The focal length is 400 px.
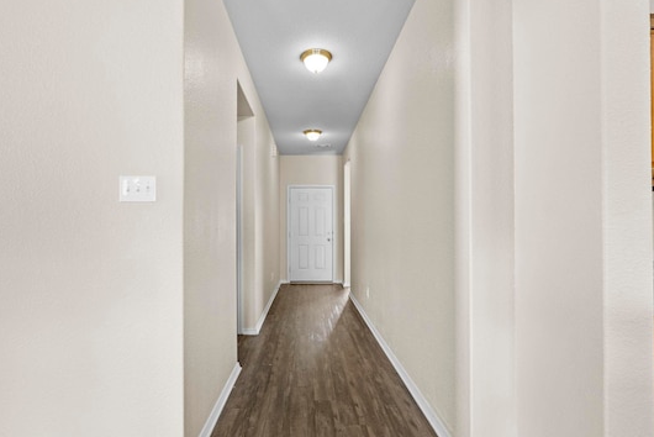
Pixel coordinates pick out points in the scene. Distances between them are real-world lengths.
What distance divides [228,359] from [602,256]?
2.32 m

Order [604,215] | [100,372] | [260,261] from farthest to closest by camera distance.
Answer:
[260,261]
[100,372]
[604,215]

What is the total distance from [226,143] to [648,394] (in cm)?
244

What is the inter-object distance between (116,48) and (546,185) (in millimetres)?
1914

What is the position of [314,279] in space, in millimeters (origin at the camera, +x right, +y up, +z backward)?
(-268, -1230, -7941)

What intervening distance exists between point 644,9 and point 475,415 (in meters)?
1.63

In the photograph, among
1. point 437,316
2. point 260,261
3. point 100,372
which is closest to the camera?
point 100,372

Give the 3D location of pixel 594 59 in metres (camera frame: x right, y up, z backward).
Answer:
(0.86, 0.51, -1.34)

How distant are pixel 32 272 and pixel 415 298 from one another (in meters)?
2.17

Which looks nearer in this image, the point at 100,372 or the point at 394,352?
the point at 100,372

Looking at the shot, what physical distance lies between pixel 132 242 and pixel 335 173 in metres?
6.47

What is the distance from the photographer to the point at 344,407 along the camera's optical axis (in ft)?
8.14

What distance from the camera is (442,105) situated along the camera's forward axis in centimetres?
221

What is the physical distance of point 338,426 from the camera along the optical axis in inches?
88.3

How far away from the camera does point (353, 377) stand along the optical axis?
3.02m

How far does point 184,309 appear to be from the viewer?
5.80 ft

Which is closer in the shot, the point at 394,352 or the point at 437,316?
the point at 437,316

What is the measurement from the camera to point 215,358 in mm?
2358

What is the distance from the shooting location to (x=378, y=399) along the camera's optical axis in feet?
8.62

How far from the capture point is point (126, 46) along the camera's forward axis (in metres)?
1.76

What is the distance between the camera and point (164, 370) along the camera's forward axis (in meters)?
1.73

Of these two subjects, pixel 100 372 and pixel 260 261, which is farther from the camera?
pixel 260 261

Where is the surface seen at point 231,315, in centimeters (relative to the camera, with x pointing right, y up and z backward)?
(-70, -71, -285)
